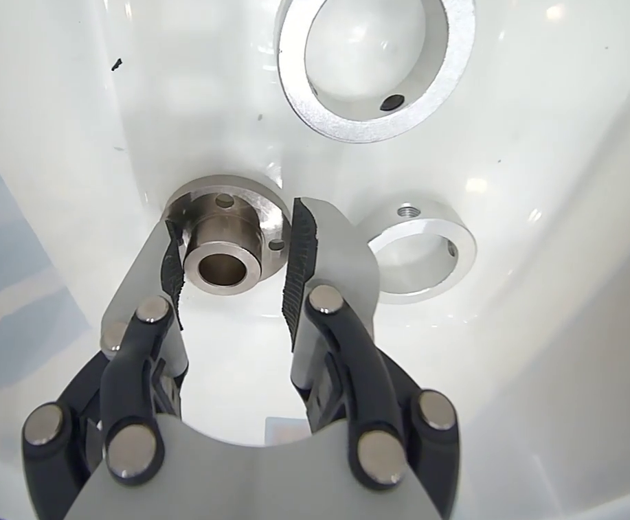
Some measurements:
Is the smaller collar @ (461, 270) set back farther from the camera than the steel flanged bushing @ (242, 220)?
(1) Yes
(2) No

(1) Yes

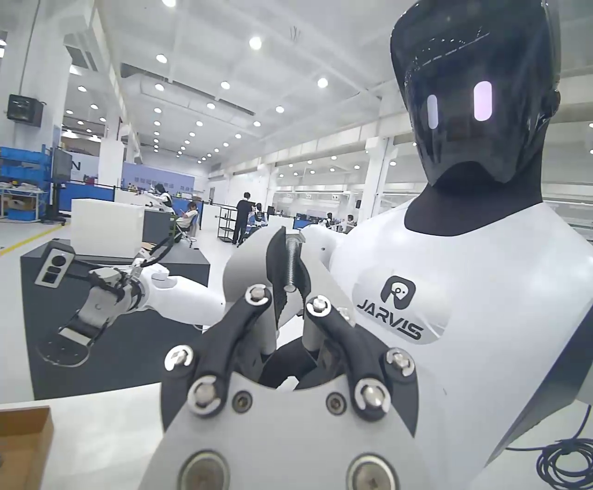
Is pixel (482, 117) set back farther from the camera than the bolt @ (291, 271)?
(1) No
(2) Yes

(2) Yes

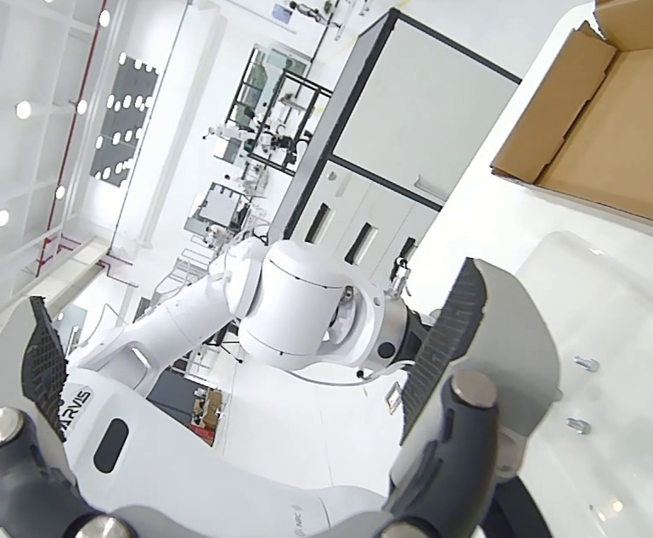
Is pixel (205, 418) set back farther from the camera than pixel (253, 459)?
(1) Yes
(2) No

(1) Yes

